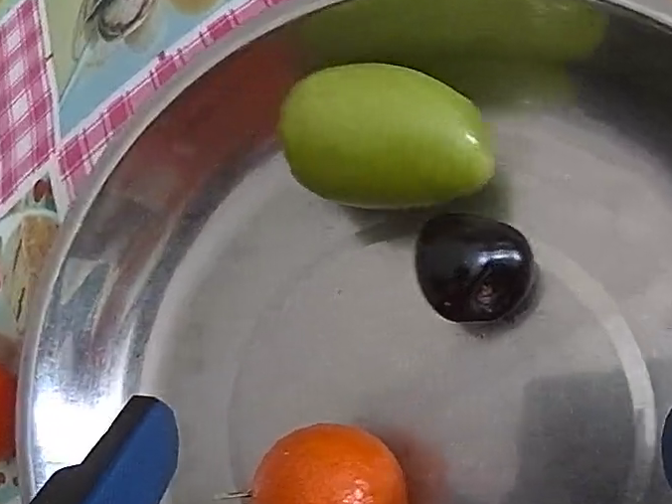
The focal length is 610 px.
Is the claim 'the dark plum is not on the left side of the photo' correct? Yes.
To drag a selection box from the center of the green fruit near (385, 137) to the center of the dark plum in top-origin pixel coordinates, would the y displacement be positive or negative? Positive.
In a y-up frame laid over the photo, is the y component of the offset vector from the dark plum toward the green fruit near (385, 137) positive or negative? Positive.
